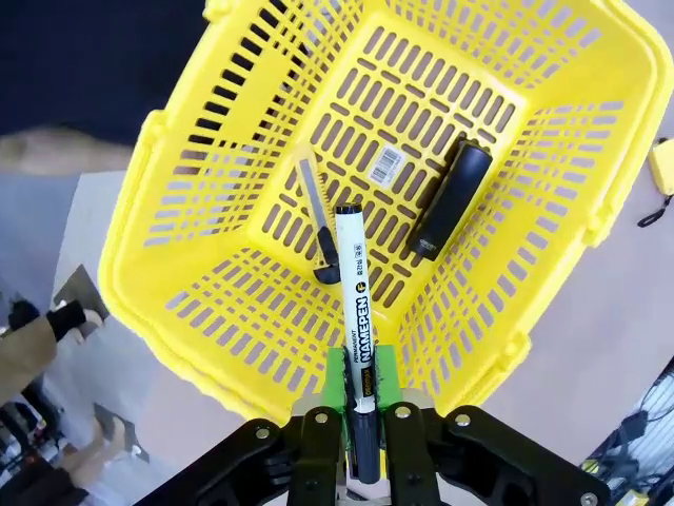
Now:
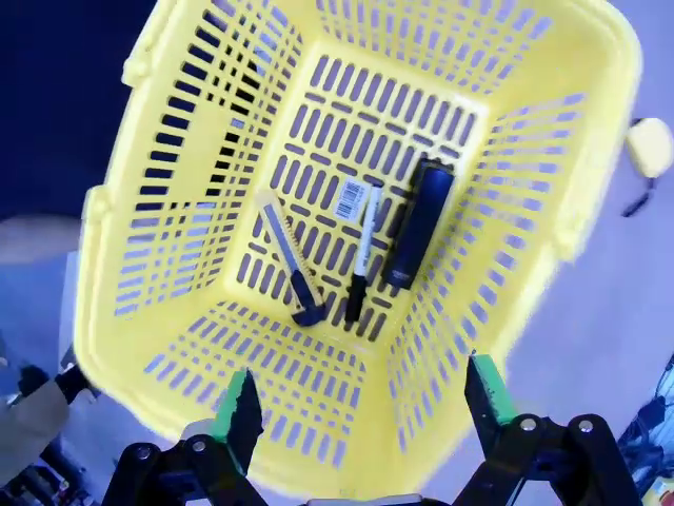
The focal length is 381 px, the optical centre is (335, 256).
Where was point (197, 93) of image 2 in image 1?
[266, 38]
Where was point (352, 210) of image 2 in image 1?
[386, 176]
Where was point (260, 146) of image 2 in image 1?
[308, 100]
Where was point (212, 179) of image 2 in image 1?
[260, 124]
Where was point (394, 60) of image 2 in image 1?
[446, 42]
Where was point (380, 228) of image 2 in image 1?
[411, 197]
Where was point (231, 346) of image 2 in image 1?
[252, 292]
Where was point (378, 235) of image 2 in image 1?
[408, 204]
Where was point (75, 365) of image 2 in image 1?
[70, 301]
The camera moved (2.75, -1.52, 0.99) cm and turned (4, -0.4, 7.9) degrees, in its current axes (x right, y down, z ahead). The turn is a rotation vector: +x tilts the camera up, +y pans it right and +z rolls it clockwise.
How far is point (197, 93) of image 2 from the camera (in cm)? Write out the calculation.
Match in image 1: (266, 38)
Lens distortion: too large to triangulate
Estimated depth ≈ 22.7 cm
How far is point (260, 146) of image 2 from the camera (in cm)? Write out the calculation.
Match in image 1: (308, 100)
Lens distortion: too large to triangulate
Estimated depth ≈ 34.4 cm
